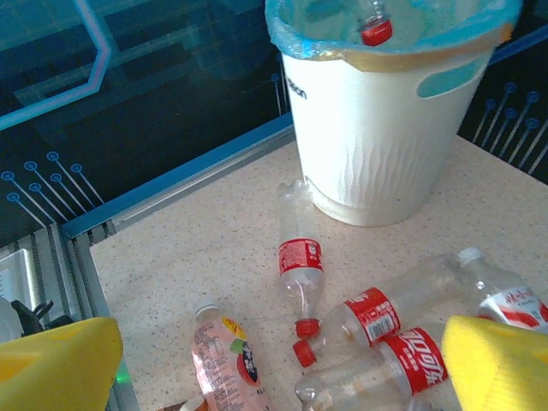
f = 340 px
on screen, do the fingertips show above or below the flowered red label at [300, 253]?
Below
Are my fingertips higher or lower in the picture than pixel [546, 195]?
Lower
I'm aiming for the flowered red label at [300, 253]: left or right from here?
Right
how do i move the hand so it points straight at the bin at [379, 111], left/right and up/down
Right: 10.8 centimeters, up: 0.8 centimeters
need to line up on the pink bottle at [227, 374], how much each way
Left: 5.5 centimeters, down: 25.6 centimeters
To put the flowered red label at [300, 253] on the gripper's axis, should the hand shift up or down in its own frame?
Down
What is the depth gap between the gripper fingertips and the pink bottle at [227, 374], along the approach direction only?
18.2 centimeters
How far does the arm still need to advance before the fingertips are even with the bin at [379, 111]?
29.6 centimeters
